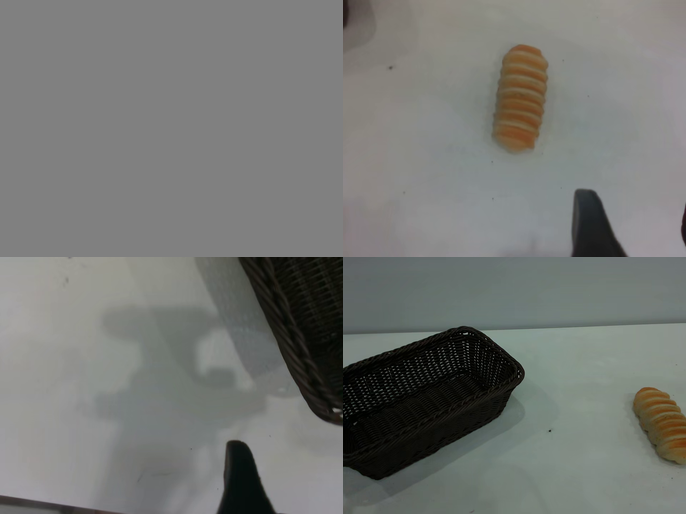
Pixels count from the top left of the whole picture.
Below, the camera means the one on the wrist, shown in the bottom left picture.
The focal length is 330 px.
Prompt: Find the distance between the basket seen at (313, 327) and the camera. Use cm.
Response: I'd say 30.9 centimetres.

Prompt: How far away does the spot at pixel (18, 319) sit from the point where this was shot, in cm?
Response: That's 30.2 centimetres.

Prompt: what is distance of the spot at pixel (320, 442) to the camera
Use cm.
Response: Looks like 32.6 centimetres.

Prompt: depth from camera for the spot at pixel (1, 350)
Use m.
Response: 0.305 metres from the camera.

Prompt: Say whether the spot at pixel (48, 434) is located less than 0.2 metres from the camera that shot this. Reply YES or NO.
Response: NO

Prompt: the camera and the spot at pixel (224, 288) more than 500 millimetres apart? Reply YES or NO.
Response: NO

